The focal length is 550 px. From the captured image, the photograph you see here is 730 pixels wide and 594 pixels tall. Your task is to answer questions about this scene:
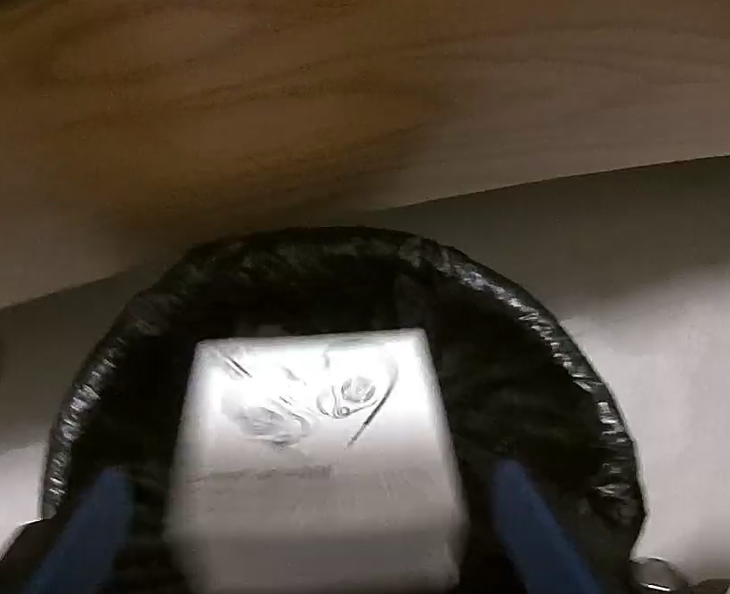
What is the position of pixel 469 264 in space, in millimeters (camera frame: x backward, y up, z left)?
(-249, 15, -48)

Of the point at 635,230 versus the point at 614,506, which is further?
the point at 635,230

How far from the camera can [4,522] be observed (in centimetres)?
41.8

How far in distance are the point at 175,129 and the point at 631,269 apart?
0.516m

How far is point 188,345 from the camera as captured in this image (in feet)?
0.831

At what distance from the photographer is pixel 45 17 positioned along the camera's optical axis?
0.288 ft

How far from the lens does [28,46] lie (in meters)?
0.093

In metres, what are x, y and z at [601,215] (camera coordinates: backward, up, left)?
(-0.544, 0.088, -0.254)

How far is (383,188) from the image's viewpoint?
234 mm

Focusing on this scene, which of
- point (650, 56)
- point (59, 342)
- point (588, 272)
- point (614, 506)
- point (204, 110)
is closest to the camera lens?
point (204, 110)

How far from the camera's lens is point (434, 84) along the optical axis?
0.161 meters

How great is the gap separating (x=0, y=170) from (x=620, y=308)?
0.543 metres

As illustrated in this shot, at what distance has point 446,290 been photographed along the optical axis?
258mm

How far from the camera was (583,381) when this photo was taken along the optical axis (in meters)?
0.239

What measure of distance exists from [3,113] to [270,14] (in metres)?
0.070

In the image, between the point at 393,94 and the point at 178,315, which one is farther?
the point at 178,315

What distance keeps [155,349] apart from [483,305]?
15.5 cm

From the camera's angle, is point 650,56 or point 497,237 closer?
point 650,56

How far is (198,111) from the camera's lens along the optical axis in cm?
14.2

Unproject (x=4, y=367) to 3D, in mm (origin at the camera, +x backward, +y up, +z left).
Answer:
(-454, -66, 354)

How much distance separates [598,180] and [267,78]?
0.508 m

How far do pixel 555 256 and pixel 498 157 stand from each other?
12.91 inches

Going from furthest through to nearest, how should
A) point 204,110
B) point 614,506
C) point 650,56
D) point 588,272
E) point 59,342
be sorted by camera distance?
point 588,272 > point 59,342 > point 614,506 > point 650,56 > point 204,110
